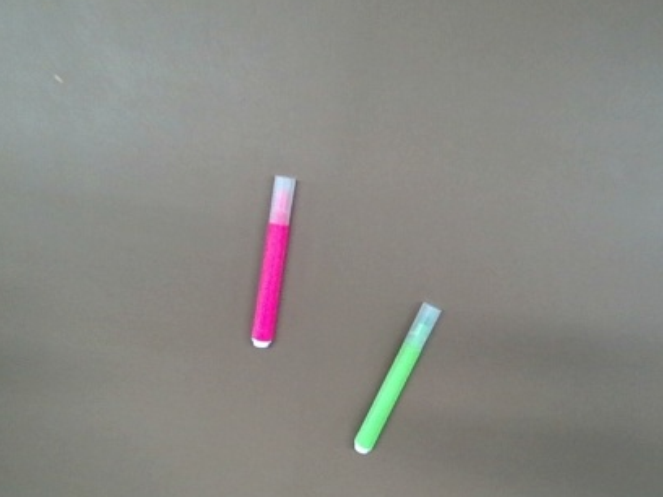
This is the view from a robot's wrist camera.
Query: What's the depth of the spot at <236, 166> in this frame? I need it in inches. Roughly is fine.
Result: The spot at <236, 166> sits about 19in away.
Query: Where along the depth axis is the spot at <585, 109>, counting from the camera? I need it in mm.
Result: Depth: 470mm.
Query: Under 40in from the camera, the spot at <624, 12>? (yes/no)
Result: yes
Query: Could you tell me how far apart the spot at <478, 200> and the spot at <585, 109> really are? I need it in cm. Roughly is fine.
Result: About 10cm.
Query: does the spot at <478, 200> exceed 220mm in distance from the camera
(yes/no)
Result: yes
